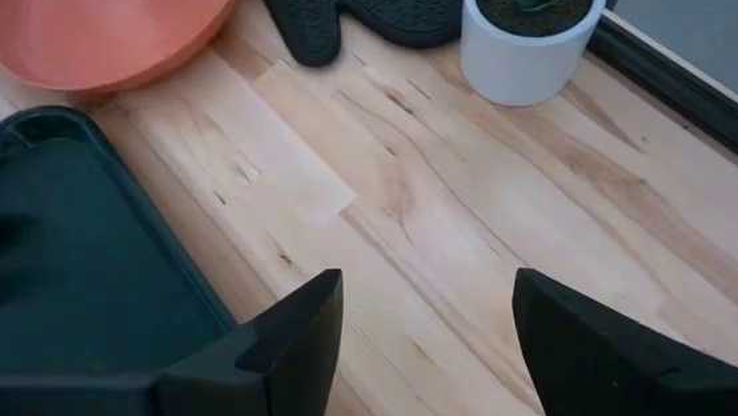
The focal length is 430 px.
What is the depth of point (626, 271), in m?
0.305
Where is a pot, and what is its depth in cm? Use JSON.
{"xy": [518, 67], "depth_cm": 31.1}
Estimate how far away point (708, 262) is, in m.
0.302
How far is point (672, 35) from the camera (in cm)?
39.3
